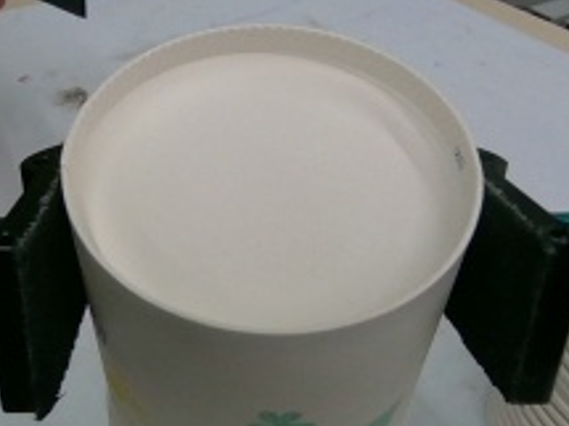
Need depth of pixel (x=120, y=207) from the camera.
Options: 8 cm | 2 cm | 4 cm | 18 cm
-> 8 cm
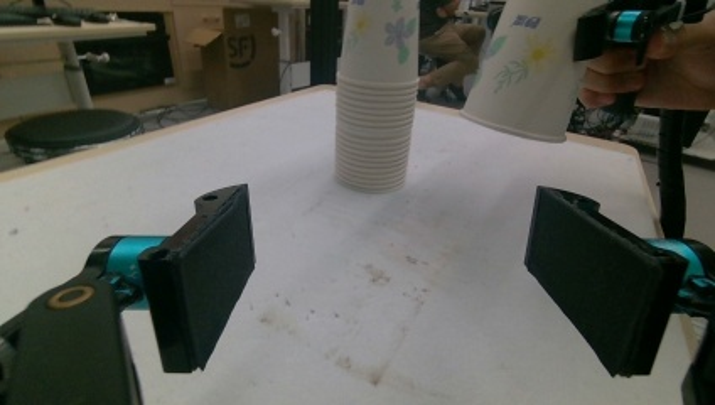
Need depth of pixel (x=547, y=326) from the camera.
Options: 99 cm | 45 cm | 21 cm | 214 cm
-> 21 cm
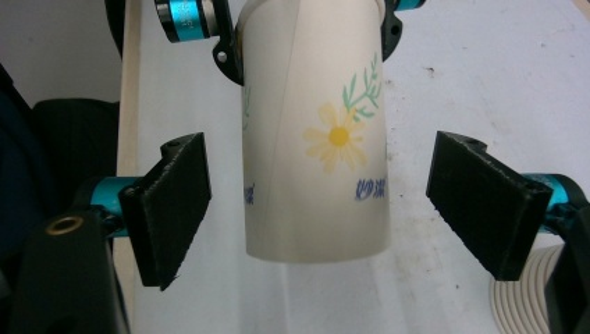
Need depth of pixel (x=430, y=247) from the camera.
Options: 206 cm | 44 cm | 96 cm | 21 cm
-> 21 cm
